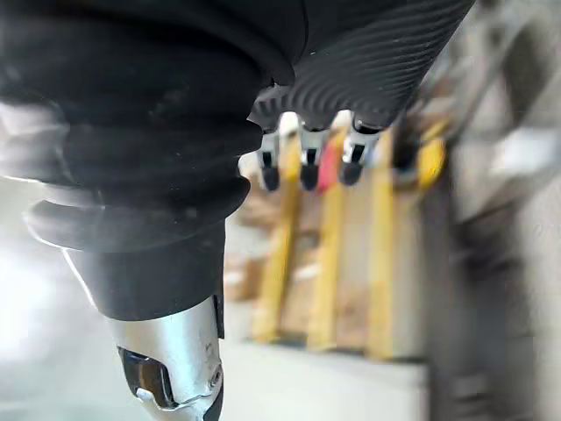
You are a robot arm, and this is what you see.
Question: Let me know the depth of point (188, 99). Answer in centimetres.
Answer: 5.3

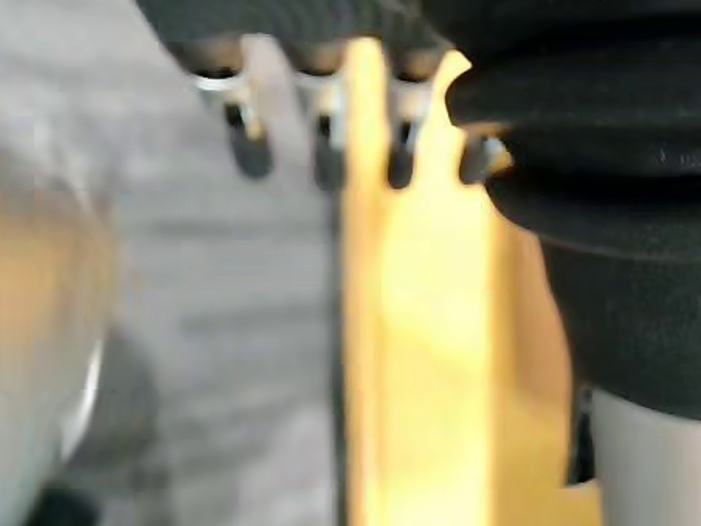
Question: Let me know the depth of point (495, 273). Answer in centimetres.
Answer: 50.1

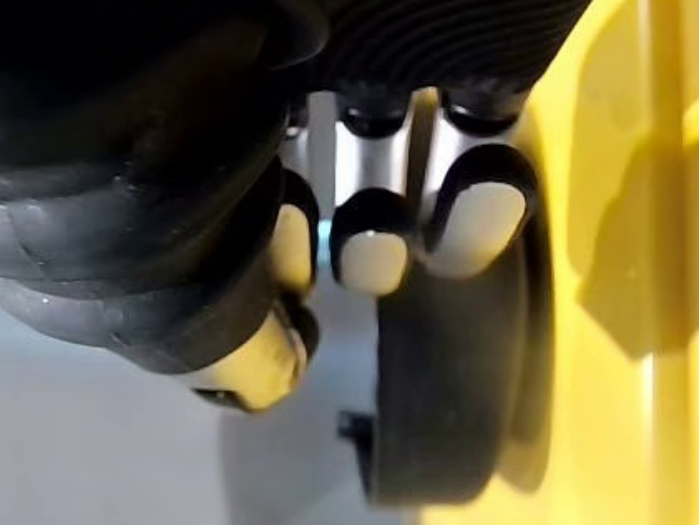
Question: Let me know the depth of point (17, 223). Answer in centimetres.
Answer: 6.5

